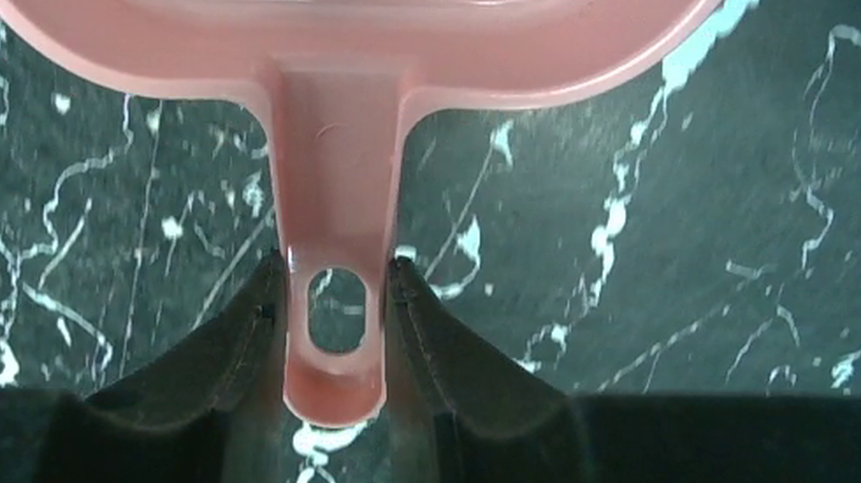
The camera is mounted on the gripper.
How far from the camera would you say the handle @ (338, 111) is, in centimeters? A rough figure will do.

Roughly 14 centimeters from the viewpoint.

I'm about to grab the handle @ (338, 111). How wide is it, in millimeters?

Looks like 23 millimeters.

